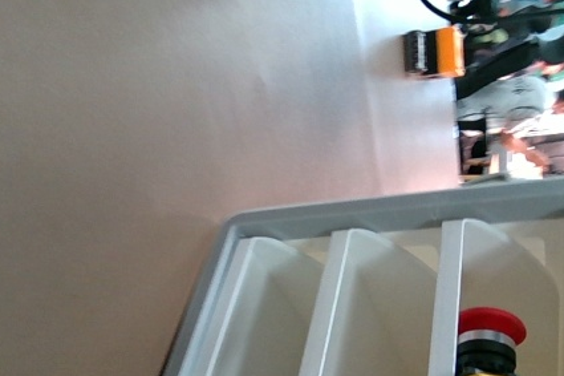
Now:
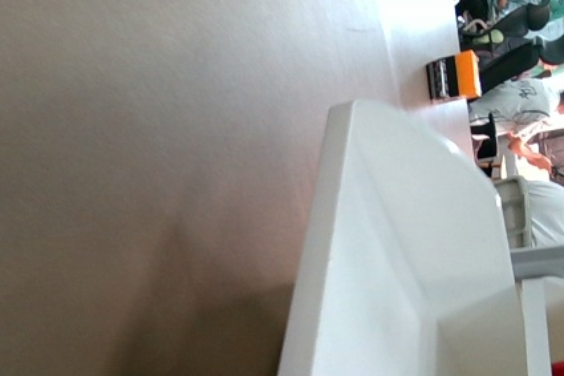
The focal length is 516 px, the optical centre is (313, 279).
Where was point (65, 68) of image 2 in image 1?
out of view
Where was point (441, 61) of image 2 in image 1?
[419, 33]
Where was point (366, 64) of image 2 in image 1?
[325, 12]
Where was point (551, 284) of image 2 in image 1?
[474, 228]
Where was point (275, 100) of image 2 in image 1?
[191, 12]
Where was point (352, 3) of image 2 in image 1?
out of view
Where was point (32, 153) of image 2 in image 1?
out of view
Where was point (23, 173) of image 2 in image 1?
out of view
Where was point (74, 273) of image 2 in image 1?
out of view
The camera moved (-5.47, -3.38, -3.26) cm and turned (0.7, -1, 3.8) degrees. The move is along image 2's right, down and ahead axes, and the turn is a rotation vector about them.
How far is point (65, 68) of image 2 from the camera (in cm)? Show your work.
Match in image 1: out of view, so can't triangulate
Estimated depth ≈ 19.4 cm
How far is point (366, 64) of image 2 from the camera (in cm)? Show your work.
Match in image 1: (325, 12)
Lens distortion: small
With the camera's turn undone = (325, 12) rotated by (-0.7, 1, -3.8) degrees = (316, 19)
Disparity in x = 316 - 366 = -50 px
Pixels from centre = 316 - 313 = 3 px
Depth = (focal length × move right - pixels from centre × move ahead) / disparity = (516 × (-5.47) - 3 × (-3.26)) / (-50) = (-2822.52 - (-9.78)) / (-50) = -2812.74 / (-50) = 56.3 cm
